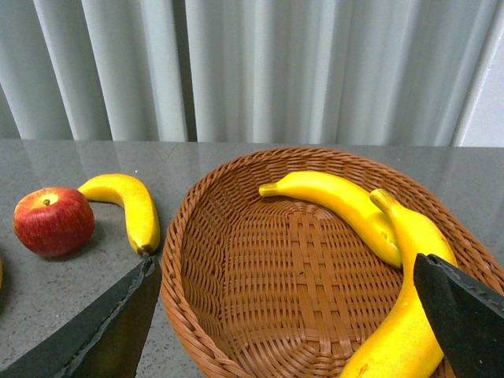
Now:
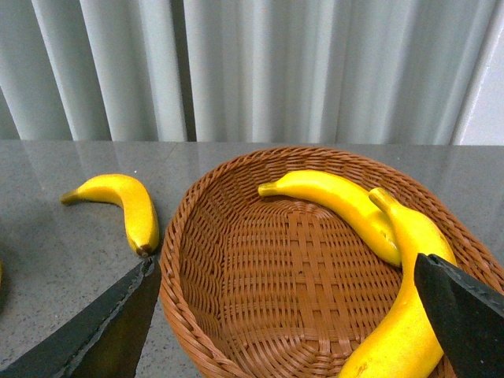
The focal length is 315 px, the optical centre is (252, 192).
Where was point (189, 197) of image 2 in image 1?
[190, 197]
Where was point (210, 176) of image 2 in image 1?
[211, 176]
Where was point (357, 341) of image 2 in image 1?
[358, 342]
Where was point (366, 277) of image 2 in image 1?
[367, 278]
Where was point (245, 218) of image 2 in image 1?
[246, 218]
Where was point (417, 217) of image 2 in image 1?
[418, 218]
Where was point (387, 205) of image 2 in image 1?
[387, 206]
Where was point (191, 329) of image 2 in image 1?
[193, 329]
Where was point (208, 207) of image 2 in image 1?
[209, 207]
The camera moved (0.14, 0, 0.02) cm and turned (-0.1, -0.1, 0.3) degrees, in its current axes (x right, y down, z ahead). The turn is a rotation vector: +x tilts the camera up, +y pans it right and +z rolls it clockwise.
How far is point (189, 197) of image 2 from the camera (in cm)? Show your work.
Same point in image 1: (190, 197)
Lens distortion: small
Without the rotation = (190, 197) rotated by (0.1, 0.1, -0.3) degrees = (191, 197)
Shift in x = 191 - 189 = 2 px, too small to triangulate
Depth ~ 31.3 cm
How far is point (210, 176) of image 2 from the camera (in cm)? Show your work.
Same point in image 1: (211, 176)
Lens distortion: small
Without the rotation = (211, 176) rotated by (0.1, 0.1, -0.3) degrees = (211, 176)
Shift in x = 211 - 210 = 1 px, too small to triangulate
Depth ~ 35.3 cm
